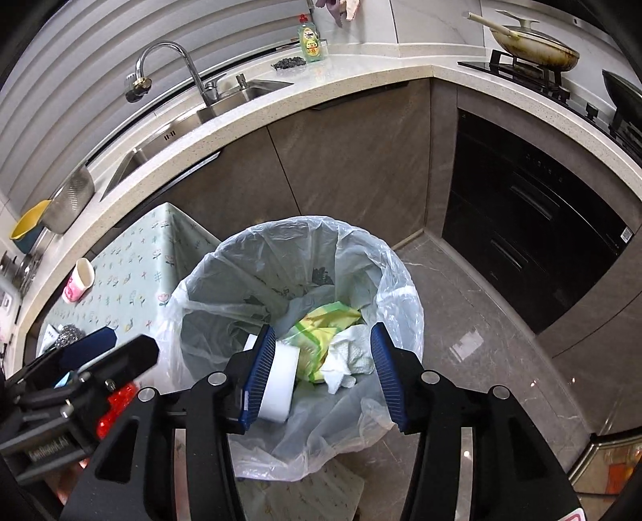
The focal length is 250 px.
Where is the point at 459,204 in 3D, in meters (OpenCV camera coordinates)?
(0.493, -0.233, 0.781)

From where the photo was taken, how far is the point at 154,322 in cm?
23.9

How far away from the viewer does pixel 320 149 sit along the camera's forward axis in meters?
0.554

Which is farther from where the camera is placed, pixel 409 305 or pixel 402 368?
pixel 409 305

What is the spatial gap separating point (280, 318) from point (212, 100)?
2.615ft

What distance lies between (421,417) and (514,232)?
2.595ft

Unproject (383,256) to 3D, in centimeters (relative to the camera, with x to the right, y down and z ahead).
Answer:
(5.7, -1.2, 22.8)

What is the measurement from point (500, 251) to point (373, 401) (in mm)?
784

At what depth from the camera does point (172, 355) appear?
6.85 inches

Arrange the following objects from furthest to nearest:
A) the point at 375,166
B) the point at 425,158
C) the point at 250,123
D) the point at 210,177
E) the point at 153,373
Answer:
the point at 425,158 > the point at 375,166 > the point at 210,177 > the point at 250,123 > the point at 153,373

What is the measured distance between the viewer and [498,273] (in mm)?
756

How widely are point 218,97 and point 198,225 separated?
56.3 centimetres

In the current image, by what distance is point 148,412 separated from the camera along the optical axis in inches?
2.09

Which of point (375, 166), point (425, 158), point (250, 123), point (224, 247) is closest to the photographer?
point (224, 247)

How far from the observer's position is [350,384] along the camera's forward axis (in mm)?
322

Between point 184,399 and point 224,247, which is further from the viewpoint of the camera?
point 224,247

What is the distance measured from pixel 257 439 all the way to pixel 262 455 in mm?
35

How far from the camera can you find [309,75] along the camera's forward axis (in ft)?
1.706

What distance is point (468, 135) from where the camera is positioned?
1.815 ft

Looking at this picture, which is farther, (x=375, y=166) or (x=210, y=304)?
(x=375, y=166)

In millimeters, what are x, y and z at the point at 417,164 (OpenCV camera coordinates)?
(323, -360, 751)

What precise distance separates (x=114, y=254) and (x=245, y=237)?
1.118 feet

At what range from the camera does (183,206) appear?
1.559 feet
